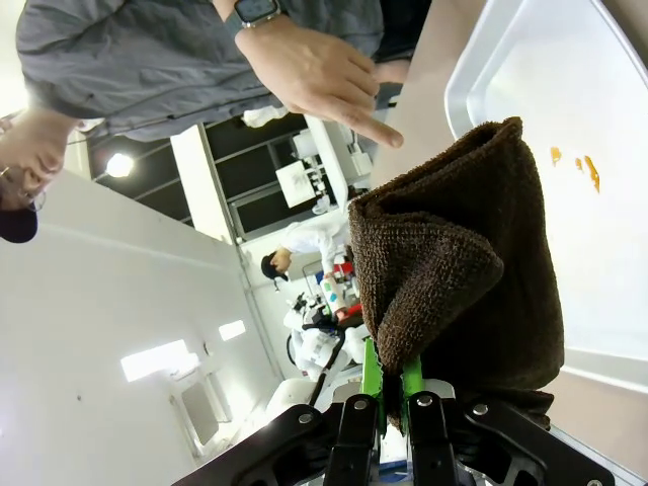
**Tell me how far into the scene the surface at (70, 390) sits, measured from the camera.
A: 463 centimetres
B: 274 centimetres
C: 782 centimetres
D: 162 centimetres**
D

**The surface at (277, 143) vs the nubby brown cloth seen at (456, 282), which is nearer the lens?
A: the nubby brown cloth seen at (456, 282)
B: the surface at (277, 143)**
A

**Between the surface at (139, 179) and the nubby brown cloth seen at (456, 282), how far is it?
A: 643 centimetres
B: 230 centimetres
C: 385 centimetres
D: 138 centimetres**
A

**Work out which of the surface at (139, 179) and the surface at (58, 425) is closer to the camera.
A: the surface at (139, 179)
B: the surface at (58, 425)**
B

